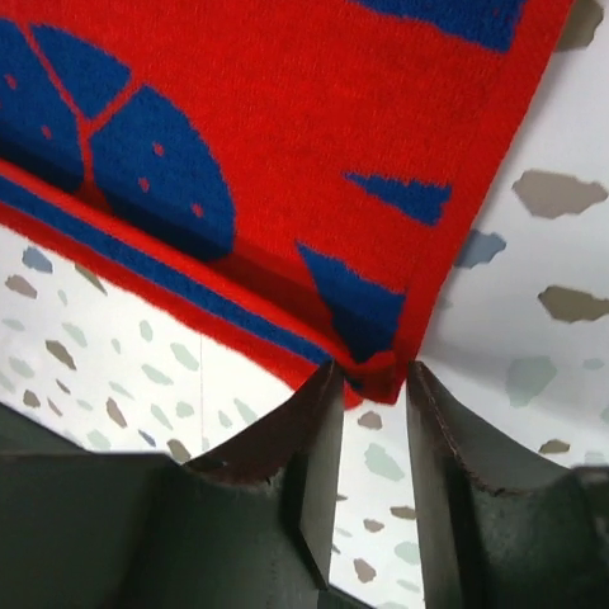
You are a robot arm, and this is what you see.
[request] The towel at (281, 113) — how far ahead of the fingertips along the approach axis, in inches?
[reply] 1.7 in
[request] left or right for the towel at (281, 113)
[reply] left
